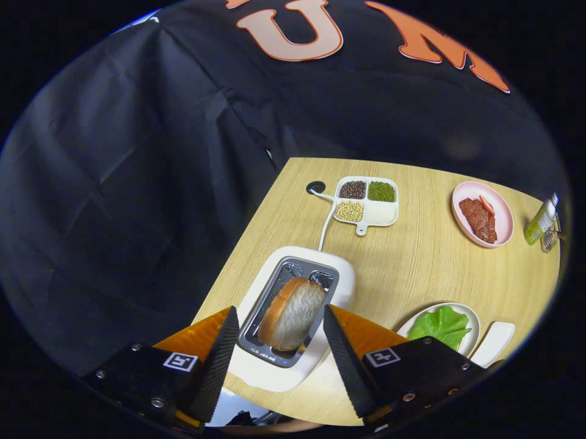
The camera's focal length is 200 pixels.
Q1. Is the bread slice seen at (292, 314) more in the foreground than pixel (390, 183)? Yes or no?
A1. yes

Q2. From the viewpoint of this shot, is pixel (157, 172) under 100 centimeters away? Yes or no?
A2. yes

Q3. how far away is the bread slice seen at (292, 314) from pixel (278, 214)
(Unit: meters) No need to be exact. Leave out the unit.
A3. 0.40

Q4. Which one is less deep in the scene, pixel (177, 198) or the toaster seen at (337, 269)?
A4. toaster seen at (337, 269)

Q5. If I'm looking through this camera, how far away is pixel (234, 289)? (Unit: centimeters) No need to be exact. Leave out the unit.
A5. 43

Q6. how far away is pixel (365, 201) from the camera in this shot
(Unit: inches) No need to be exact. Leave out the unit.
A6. 18

